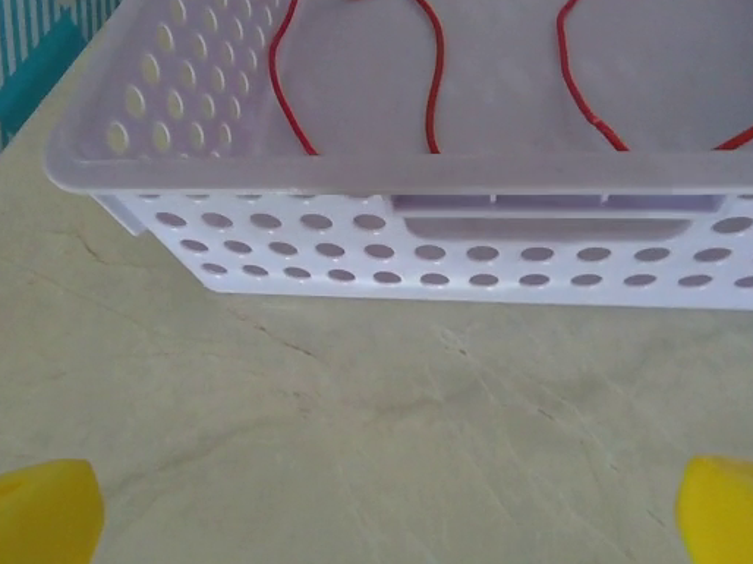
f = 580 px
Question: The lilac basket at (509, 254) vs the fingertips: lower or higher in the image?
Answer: higher

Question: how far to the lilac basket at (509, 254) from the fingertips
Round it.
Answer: roughly 8 cm

